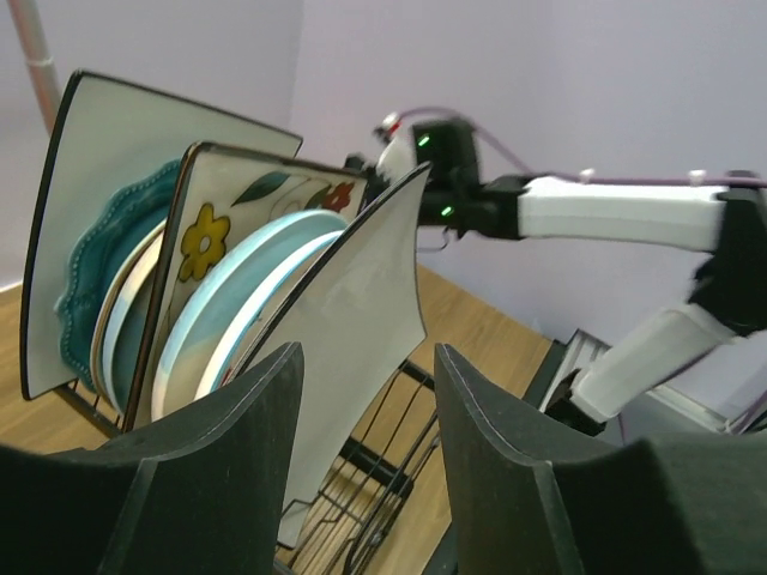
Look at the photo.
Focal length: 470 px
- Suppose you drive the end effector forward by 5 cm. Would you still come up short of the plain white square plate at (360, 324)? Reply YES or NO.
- YES
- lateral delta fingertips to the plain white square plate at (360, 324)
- Left: 1.2 cm
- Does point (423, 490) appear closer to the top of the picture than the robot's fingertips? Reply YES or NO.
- NO
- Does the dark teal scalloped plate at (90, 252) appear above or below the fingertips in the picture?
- Above
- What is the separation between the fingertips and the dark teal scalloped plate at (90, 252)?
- 22.7 cm
